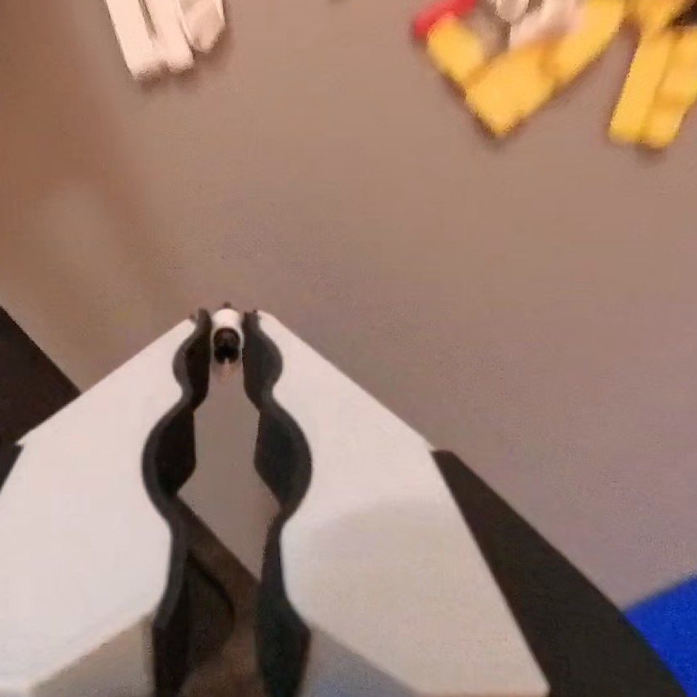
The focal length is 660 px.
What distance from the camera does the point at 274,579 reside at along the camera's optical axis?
73 millimetres

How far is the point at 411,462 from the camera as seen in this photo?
0.309ft

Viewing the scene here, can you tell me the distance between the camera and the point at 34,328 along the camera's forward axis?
204 mm

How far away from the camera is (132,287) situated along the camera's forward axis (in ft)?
0.657

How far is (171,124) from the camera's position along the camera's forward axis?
18.3cm

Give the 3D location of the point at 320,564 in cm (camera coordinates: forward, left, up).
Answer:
(7.6, 0.4, -2.5)

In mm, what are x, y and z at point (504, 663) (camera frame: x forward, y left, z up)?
(69, -14, -32)

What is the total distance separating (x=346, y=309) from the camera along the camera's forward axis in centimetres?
20.6

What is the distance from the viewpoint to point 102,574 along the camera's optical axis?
0.230 feet

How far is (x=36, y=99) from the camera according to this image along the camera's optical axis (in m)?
0.178

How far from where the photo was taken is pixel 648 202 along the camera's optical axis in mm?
199
